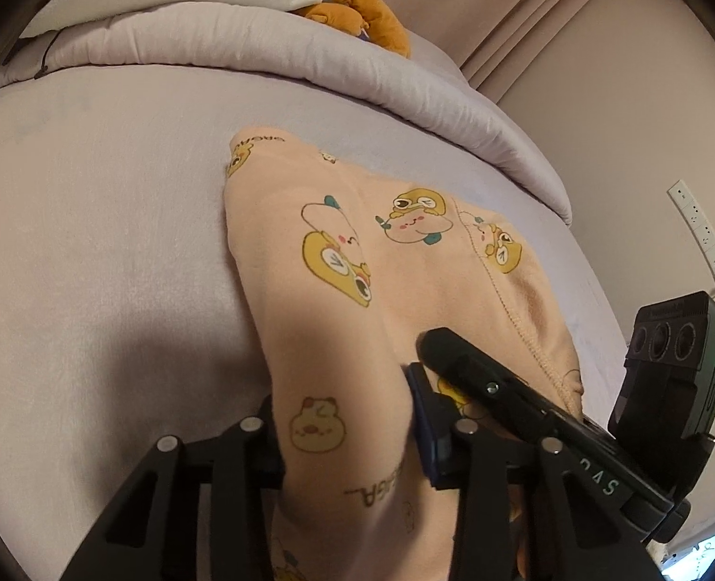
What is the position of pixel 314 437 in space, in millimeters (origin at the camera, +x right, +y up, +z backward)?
(-12, -38, -69)

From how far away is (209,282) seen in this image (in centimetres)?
11.9

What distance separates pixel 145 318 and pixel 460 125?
45.3 cm

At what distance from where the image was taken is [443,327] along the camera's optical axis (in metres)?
0.132

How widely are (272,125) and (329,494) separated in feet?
0.826

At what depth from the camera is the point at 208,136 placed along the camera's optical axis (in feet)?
0.560

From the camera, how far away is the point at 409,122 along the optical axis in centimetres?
36.7

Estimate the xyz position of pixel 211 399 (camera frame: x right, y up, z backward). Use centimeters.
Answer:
(-5.6, -4.1, -9.5)

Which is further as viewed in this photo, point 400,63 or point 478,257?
point 400,63

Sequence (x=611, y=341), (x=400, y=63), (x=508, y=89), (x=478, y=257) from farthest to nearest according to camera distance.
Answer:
(x=508, y=89), (x=611, y=341), (x=400, y=63), (x=478, y=257)

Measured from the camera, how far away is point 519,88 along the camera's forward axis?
38.55 inches

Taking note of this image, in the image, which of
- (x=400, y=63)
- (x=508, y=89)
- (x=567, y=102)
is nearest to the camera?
(x=400, y=63)

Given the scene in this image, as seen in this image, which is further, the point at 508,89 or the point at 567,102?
the point at 508,89

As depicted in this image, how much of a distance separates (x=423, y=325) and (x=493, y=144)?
1.425ft

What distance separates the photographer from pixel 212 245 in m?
0.130

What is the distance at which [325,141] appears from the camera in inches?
9.13

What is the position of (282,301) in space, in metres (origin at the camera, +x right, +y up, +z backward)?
(-0.024, -0.003, -0.089)

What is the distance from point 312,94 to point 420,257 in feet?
0.859

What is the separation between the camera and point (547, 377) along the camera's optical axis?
0.113 metres

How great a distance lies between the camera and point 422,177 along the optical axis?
28.0 centimetres

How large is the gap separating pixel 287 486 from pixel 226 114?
25.5cm

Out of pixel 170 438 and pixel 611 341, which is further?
pixel 611 341
